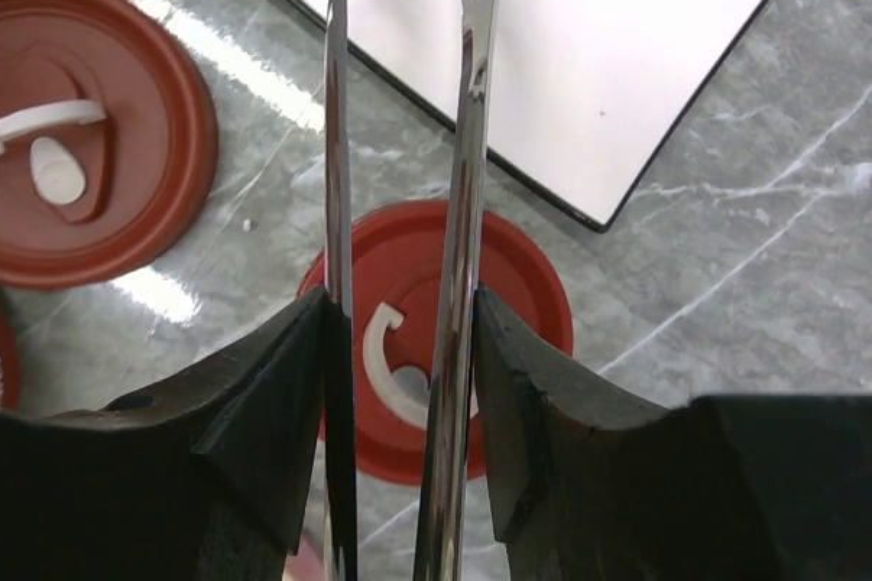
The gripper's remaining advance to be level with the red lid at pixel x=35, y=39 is 10.0 cm.
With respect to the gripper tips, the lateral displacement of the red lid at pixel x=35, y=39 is 13.4 cm to the left.
